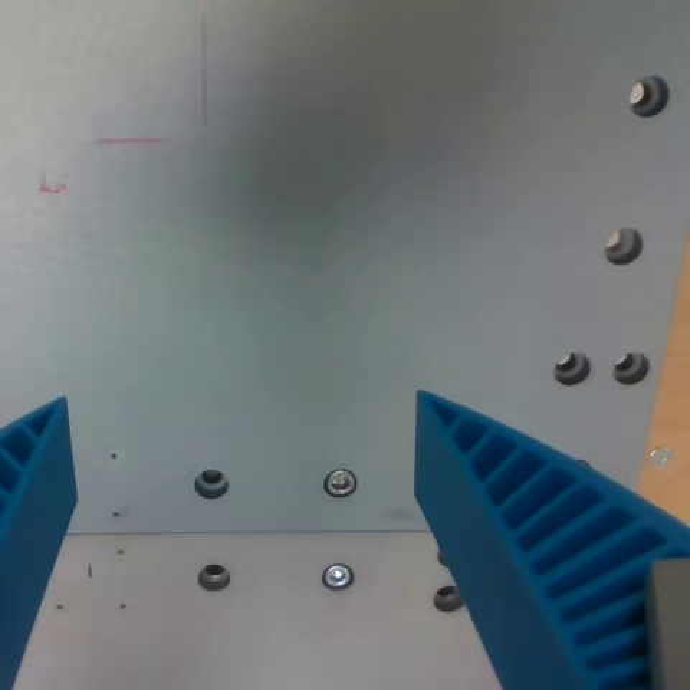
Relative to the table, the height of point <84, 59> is 0.0cm.
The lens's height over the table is 41.3cm.
